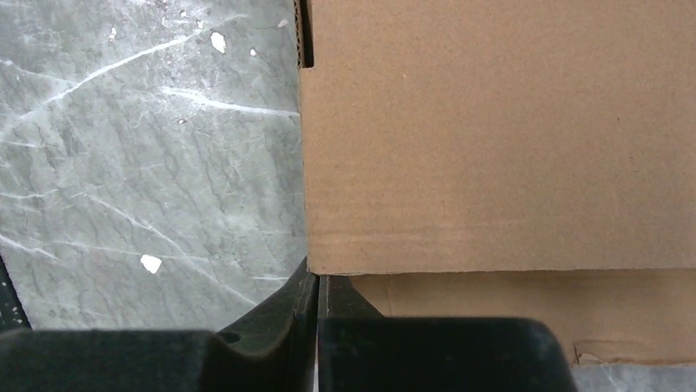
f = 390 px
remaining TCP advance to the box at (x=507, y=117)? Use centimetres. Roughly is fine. Approximately 1 cm.
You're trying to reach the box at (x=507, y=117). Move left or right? Right.
